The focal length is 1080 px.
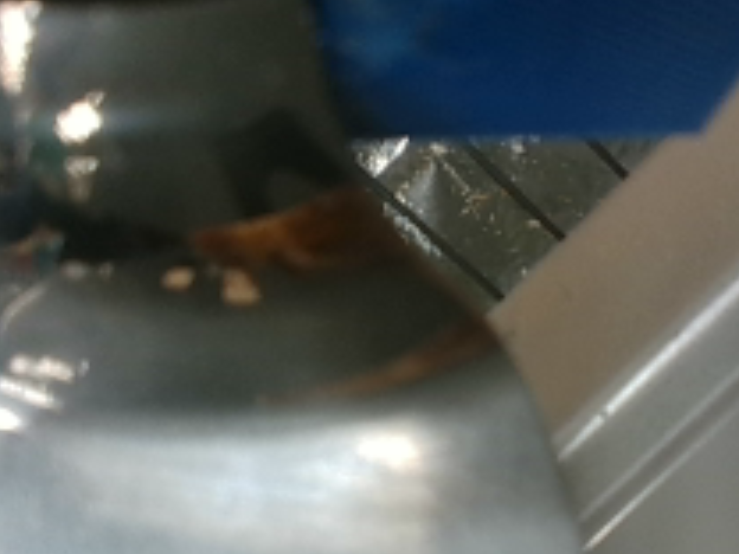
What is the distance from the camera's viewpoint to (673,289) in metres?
0.111

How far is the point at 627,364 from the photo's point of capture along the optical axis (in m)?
0.111

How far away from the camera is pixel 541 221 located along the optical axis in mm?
286

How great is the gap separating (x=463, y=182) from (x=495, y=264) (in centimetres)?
2.4

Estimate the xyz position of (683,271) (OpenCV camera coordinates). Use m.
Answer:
(0.033, -0.001, 0.111)

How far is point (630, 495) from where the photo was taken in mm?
113

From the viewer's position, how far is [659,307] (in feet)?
0.364

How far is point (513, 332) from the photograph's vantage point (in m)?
0.124

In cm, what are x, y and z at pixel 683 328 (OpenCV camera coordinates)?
(3.2, 0.5, 10.9)

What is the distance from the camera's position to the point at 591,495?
113 millimetres

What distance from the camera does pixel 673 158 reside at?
120 millimetres

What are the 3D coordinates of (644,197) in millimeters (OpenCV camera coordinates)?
(31, -9, 120)

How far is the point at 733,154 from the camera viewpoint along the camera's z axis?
4.51 inches
